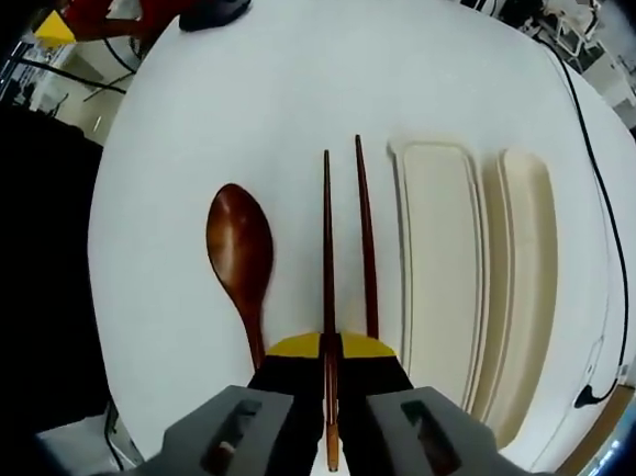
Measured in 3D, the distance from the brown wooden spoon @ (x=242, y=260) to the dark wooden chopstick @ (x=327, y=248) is 0.047 m.
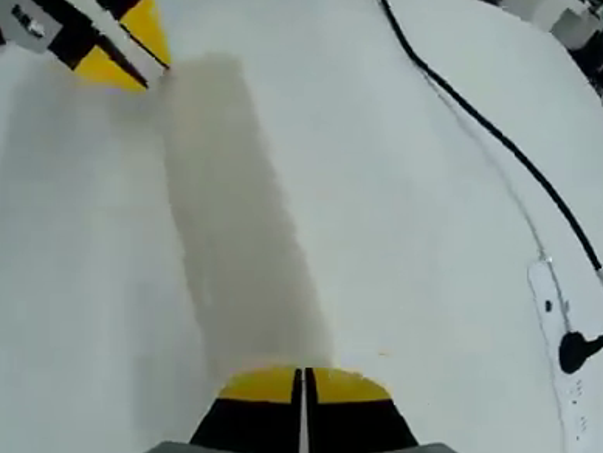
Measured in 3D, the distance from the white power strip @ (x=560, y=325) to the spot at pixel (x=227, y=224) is 0.284 m.
